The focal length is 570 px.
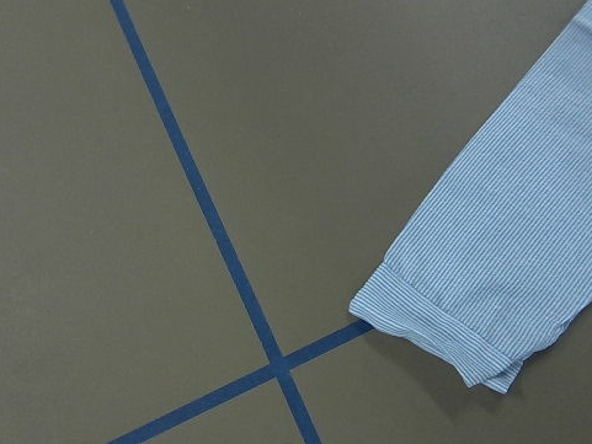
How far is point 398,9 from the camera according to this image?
45.8cm

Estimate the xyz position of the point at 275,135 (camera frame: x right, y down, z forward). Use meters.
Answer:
(-0.016, -0.065, 0.439)

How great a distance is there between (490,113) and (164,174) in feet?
0.818

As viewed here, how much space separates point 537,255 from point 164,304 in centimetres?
26.4

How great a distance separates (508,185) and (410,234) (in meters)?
0.079

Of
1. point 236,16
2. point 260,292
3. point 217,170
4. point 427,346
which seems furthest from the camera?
point 236,16

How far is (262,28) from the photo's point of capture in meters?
0.467

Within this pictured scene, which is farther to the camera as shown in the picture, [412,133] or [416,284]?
[412,133]

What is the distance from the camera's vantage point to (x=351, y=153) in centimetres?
42.8

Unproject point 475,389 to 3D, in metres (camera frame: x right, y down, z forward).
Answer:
(0.119, 0.111, 0.372)

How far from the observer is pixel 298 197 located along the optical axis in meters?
0.423

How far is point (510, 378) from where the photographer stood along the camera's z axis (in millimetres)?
366

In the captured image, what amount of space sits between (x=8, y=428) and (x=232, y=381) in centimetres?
16.0

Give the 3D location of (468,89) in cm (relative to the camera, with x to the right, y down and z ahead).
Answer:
(13.0, -10.1, 43.2)

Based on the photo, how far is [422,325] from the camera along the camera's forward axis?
1.237 ft

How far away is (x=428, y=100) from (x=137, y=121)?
0.226 metres

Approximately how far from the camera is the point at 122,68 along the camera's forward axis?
471 mm

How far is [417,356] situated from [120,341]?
0.209 metres

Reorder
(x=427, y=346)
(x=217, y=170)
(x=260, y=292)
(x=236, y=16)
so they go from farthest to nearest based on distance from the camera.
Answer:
1. (x=236, y=16)
2. (x=217, y=170)
3. (x=260, y=292)
4. (x=427, y=346)

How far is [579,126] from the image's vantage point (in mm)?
413

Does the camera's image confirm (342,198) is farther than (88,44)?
No

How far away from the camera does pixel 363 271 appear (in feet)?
1.323

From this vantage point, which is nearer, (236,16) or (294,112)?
(294,112)
